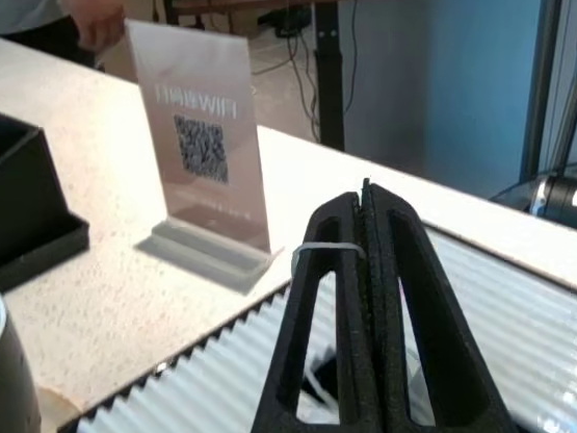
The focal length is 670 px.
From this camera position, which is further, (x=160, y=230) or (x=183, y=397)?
(x=160, y=230)

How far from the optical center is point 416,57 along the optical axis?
5.574 feet

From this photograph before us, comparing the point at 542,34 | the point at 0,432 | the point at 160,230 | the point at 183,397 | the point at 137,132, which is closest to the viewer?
the point at 183,397

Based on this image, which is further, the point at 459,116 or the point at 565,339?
the point at 459,116

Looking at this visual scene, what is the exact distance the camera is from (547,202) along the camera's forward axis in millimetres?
1144

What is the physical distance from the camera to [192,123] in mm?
454

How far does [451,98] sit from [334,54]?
0.366 metres

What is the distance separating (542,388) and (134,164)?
0.495 meters

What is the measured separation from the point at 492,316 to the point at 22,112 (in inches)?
26.07

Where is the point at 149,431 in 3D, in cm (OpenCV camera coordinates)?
(-3.4, 5.3, 16.5)

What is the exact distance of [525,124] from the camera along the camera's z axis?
1579 mm

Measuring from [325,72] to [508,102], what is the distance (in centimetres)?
44.6

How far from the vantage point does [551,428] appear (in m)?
0.157

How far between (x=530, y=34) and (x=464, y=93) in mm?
223

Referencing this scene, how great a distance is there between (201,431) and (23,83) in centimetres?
74.2

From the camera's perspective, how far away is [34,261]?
477 millimetres

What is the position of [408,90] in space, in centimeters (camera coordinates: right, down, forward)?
(31.3, -32.8, 175.7)

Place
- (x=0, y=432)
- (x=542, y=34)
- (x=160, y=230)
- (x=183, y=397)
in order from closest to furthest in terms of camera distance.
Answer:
(x=183, y=397) < (x=0, y=432) < (x=160, y=230) < (x=542, y=34)

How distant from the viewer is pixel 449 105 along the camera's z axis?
1691mm

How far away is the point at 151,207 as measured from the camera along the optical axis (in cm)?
54.7

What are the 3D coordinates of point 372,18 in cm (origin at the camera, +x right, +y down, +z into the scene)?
(21.7, -50.6, 173.4)

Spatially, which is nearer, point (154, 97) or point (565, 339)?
point (565, 339)

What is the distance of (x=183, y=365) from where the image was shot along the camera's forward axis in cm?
18.3
